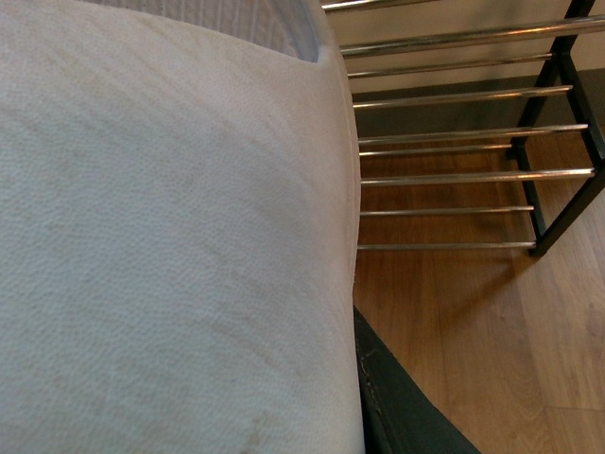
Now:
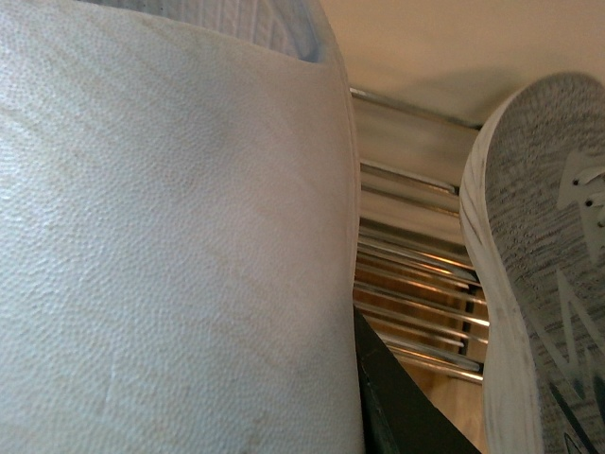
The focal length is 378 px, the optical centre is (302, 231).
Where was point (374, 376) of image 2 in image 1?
on the gripper
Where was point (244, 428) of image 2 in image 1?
moved
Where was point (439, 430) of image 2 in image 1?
on the gripper
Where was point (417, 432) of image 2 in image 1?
on the gripper
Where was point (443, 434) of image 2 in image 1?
on the gripper
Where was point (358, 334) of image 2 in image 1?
on the gripper
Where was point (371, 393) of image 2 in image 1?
on the gripper
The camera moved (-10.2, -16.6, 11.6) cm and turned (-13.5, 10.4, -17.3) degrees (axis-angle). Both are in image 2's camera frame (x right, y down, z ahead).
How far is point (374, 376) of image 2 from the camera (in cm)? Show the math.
Same point in image 1: it moves with the camera, so can't triangulate
Estimated depth ≈ 7.0 cm
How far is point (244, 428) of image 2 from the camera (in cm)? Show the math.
Same point in image 1: it moved, so can't triangulate
Estimated depth ≈ 5.7 cm
